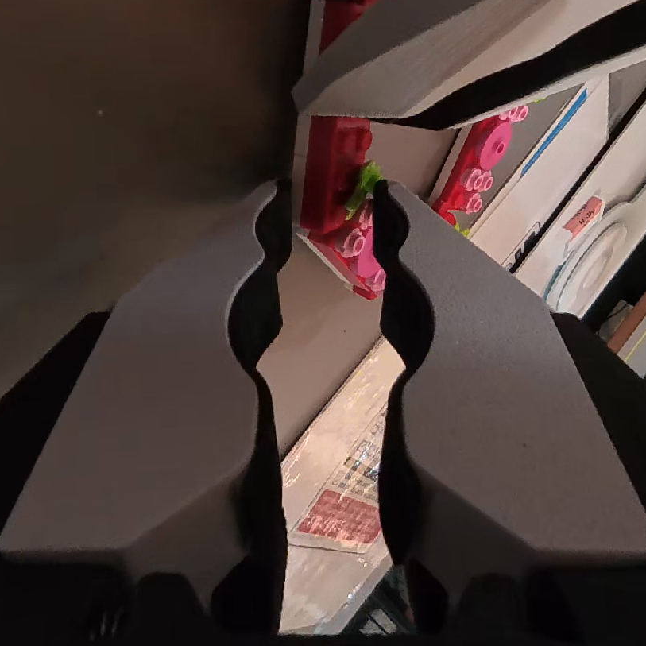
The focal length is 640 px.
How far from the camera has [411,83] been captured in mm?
105

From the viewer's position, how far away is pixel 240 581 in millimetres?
249

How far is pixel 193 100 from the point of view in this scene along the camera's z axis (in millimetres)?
120

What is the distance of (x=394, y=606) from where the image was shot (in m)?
1.49

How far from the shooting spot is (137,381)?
8.6 cm

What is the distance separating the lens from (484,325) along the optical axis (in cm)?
9.3

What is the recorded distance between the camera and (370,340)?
23.7 cm

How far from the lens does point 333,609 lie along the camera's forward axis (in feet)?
1.34

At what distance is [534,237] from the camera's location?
0.964 feet
